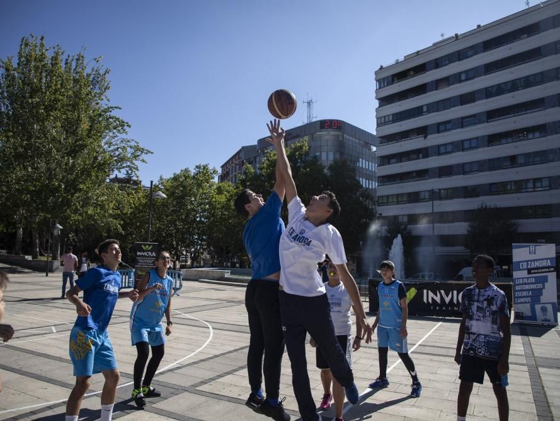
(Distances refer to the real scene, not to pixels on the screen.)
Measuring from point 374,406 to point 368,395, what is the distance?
51cm

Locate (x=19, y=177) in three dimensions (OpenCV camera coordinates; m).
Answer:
(-19.09, -2.39, 29.39)

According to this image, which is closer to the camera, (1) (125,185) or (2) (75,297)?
(2) (75,297)

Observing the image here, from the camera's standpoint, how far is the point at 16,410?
16.0ft

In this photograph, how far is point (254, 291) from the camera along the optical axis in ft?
12.9

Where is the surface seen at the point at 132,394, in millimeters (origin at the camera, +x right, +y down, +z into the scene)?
(-1921, 2388, 5268)

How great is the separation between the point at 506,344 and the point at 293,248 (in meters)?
2.61

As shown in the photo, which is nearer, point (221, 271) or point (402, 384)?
point (402, 384)

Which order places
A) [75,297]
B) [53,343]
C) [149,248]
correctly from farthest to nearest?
[149,248]
[53,343]
[75,297]

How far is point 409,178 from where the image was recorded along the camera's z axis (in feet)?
188

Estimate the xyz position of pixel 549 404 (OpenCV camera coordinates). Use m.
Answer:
(3.75, 2.70, 5.79)

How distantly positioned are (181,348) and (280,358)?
5.65m

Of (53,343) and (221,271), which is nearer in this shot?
(53,343)

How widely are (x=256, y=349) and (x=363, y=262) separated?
56.1 metres

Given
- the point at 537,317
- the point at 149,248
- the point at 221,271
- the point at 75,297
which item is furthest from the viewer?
the point at 221,271

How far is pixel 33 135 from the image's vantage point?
3099 cm

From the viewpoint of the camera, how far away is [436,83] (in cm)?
5500

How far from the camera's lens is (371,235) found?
5691 cm

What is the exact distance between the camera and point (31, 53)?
104ft

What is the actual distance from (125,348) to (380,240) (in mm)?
49636

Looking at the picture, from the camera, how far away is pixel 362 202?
156 ft

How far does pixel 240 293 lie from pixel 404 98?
4539 centimetres

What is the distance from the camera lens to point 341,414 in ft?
14.7
